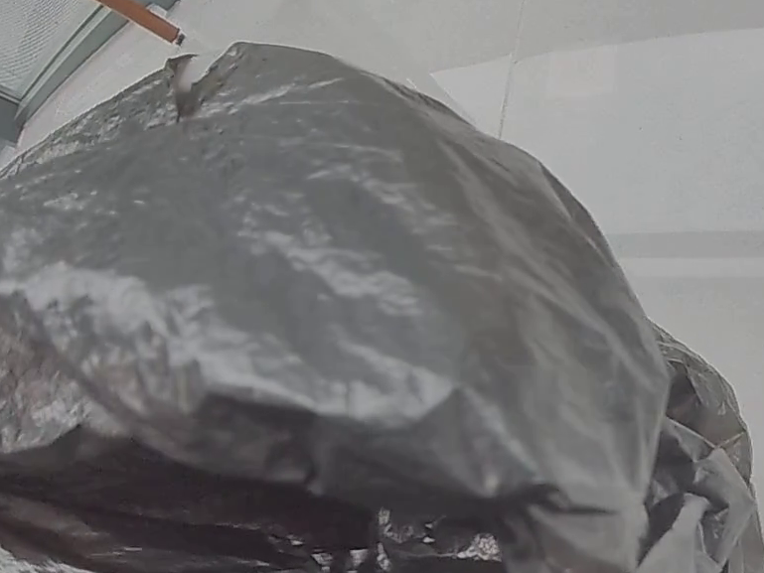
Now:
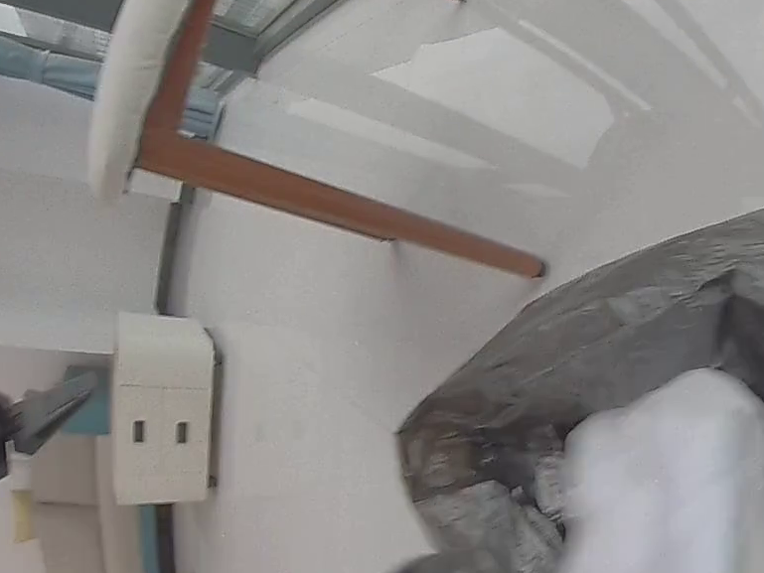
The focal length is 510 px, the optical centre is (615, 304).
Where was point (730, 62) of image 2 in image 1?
[382, 65]
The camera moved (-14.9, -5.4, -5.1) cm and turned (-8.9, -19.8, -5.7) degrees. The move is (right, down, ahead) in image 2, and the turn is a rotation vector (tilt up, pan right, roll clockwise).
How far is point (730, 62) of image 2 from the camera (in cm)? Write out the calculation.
Same point in image 1: (382, 65)
Lens distortion: too large to triangulate
Depth by eye: about 45.6 cm
